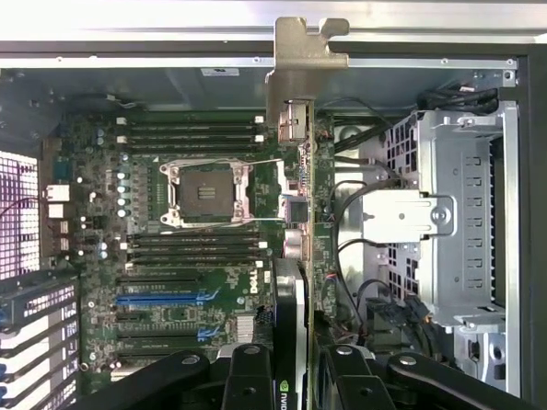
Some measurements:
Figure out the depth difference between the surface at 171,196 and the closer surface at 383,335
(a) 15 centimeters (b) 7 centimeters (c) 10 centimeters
b
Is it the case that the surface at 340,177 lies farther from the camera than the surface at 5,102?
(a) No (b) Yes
b
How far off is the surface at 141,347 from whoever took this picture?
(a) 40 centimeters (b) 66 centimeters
a
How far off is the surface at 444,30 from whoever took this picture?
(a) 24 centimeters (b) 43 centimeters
b
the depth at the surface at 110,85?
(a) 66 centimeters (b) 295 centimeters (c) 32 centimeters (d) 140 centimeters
c
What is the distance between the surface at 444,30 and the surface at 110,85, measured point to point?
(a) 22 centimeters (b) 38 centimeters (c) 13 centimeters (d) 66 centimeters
b
